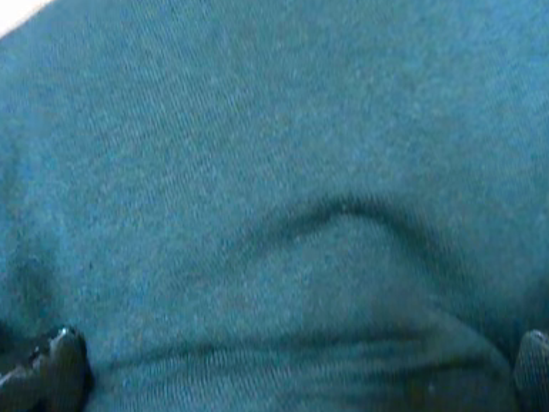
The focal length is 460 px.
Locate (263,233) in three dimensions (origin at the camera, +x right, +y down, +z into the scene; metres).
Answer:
(-0.002, 0.006, 0.097)

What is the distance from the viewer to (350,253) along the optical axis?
9.5 centimetres

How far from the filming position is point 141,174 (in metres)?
0.103

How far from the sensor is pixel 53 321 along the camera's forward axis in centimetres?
9.9

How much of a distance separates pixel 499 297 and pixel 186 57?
3.57 inches

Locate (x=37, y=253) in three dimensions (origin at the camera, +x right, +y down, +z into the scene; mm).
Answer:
(-51, 10, 102)

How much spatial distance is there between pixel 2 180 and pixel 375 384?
0.299 ft

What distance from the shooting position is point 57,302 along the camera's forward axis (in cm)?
10.0

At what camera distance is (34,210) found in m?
0.104

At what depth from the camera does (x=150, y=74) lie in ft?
0.363

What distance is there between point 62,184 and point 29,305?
26 millimetres

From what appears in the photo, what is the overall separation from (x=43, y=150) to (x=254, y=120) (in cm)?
4.8

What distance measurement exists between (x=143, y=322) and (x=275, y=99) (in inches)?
2.23

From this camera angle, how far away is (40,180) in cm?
10.5

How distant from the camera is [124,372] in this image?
0.304 feet

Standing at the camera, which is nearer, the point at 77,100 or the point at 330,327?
the point at 330,327

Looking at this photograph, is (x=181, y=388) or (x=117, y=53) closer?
(x=181, y=388)

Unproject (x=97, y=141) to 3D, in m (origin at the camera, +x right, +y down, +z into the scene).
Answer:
(-0.040, -0.015, 0.106)

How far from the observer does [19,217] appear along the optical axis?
4.09 inches
